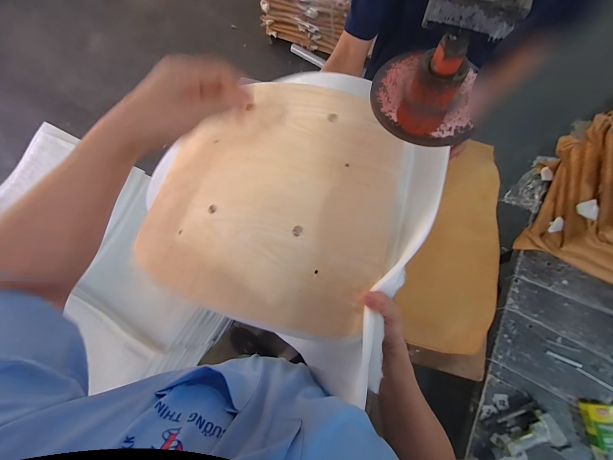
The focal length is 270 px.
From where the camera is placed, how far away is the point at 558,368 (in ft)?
2.854

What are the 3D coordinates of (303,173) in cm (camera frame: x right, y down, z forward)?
(-0.5, -10.1, 47.4)

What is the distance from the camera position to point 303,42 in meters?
2.271

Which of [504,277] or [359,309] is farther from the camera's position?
[504,277]

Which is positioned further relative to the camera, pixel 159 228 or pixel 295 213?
pixel 159 228

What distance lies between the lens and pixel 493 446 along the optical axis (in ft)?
2.649

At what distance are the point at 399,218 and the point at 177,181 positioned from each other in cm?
43.1

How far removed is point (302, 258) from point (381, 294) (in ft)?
0.442

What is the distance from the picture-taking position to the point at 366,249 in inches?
16.83

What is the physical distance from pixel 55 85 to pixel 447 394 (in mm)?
2898

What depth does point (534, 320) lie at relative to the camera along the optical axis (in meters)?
0.917

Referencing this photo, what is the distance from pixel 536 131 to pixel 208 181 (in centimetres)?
266.1

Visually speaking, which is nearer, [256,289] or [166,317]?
[256,289]

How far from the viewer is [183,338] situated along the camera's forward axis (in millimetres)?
1127

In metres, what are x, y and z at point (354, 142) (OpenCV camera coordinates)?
(0.084, -0.155, 0.468)

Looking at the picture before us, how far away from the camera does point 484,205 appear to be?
691mm

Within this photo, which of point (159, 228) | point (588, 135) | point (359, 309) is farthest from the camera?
point (588, 135)

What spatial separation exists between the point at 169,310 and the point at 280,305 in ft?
2.678

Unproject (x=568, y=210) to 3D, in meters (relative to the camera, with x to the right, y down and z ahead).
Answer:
(0.890, -0.066, 0.902)

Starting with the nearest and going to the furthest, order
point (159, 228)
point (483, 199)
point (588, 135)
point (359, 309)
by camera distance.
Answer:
point (359, 309) → point (159, 228) → point (483, 199) → point (588, 135)

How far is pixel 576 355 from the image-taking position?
86.6 centimetres

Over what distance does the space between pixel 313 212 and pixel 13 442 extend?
0.382 metres

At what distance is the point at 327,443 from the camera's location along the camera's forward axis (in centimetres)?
26.0
